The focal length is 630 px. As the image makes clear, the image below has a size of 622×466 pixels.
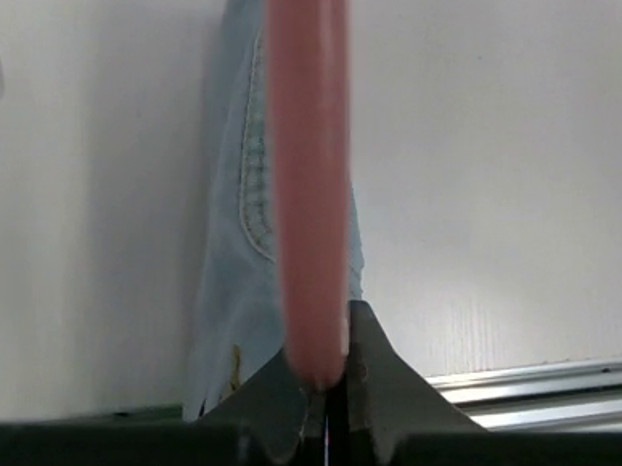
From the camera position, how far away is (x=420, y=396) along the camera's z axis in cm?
8.5

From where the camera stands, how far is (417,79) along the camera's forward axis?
1.501ft

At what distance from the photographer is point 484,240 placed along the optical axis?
45.9 cm

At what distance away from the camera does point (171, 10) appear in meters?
0.44

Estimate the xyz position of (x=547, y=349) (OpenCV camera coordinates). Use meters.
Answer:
(0.179, 0.088, 0.462)

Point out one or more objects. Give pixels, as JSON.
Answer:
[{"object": "hanger", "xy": [306, 89]}]

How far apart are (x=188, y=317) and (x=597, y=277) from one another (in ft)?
1.01

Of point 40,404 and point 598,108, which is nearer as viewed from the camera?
point 40,404

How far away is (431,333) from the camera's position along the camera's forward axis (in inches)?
17.75

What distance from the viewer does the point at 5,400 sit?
41.2cm

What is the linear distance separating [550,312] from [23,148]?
392mm

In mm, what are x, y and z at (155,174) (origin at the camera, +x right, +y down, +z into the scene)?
(-106, -40, 430)

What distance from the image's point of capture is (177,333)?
1.401ft

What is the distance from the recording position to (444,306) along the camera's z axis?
453mm

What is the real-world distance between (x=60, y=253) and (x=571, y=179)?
14.75 inches

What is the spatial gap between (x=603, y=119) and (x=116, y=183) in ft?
1.21

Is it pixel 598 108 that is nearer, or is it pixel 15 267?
pixel 15 267
